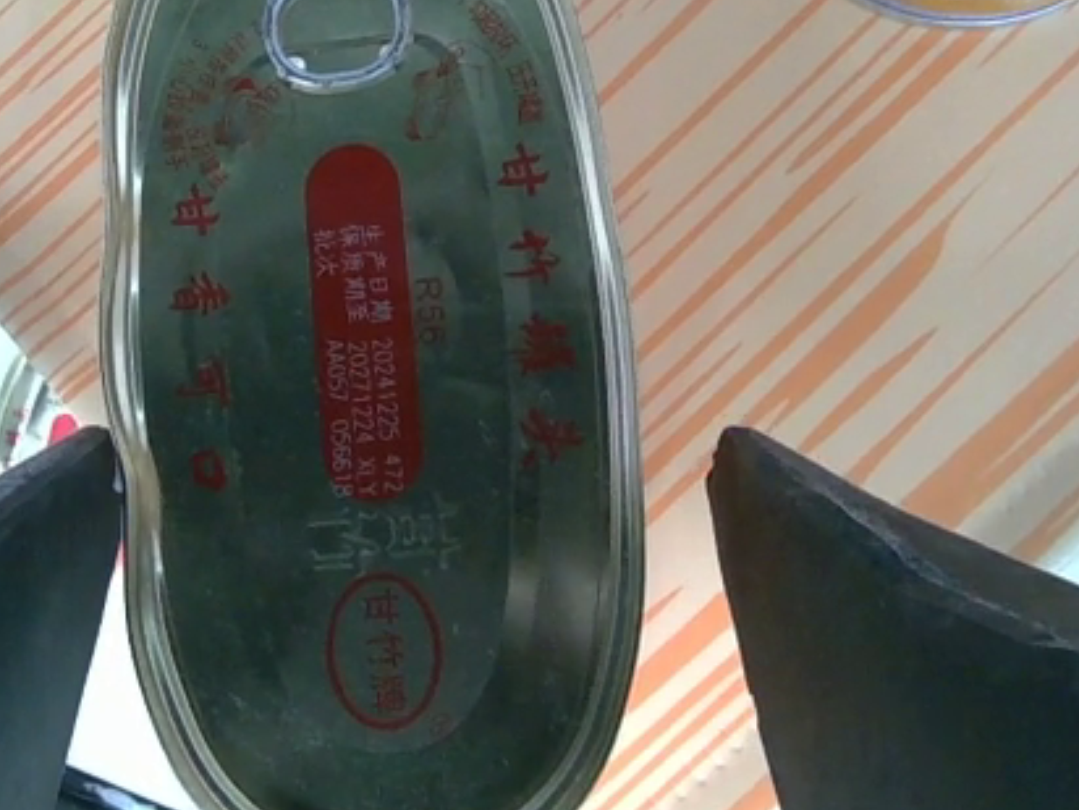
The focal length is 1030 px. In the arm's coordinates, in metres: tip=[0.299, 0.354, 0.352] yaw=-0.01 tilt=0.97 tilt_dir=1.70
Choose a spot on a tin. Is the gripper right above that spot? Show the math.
Tin: pixel (370, 355)
Spot straight below the gripper: (414, 445)
Gap right in the image ≈ -0.004 m
Gap up in the image ≈ 0.013 m
Image right, in the arm's axes = (cos(yaw), sin(yaw)) = (cos(-0.01), sin(-0.01)) = (1.000, -0.010)
Image up, in the arm's axes = (-sin(yaw), cos(yaw)) = (0.010, 1.000)
Move = gap right * image right + gap up * image up = -0.004 * (1.000, -0.010) + 0.013 * (0.010, 1.000) = (-0.004, 0.013) m
New position = tip + move = (0.299, 0.354) + (-0.004, 0.013) = (0.295, 0.367) m
Distance to move = sqrt((-0.004)^2 + 0.013^2) = 0.014 m
Lined up (within 0.02 m)? 0.014 < 0.02, so yes
